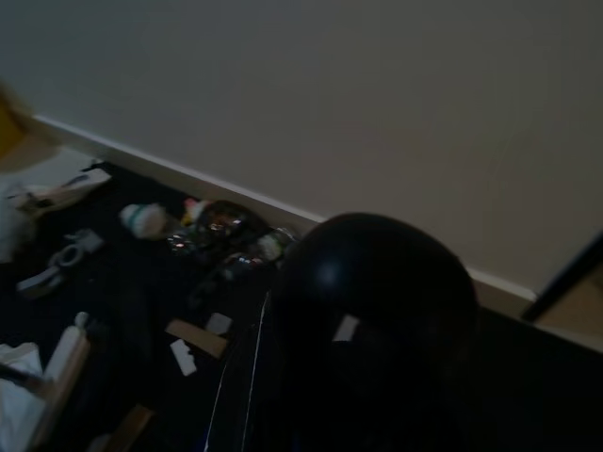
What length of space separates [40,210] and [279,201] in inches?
21.45

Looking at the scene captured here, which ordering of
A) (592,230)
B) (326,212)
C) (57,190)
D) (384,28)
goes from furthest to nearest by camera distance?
1. (57,190)
2. (326,212)
3. (592,230)
4. (384,28)

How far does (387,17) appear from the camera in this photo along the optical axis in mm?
409

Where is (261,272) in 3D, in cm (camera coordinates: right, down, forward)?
(-7.0, 9.9, 74.2)

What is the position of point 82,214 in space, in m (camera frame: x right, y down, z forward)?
(-0.485, -0.016, 0.865)

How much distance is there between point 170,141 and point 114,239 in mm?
241

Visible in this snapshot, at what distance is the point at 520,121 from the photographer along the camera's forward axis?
0.42 meters

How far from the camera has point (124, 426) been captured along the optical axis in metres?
0.59

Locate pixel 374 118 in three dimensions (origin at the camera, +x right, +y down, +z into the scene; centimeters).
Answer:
(10.2, -13.7, 50.8)

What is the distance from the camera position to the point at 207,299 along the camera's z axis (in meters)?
0.71

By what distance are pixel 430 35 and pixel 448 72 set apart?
0.04 metres

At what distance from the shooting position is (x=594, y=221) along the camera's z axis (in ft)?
1.54

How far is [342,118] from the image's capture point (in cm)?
53.2

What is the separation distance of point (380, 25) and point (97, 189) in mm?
752

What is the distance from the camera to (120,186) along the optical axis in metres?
0.91

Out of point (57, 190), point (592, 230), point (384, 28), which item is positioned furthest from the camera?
point (57, 190)

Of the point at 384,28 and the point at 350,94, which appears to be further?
the point at 350,94

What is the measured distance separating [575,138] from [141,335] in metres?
0.68

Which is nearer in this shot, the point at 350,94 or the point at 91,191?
the point at 350,94

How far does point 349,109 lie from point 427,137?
0.358 feet

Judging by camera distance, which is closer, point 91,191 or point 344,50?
point 344,50

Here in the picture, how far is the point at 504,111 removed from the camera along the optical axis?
423 mm

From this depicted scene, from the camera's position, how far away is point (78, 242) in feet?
2.65
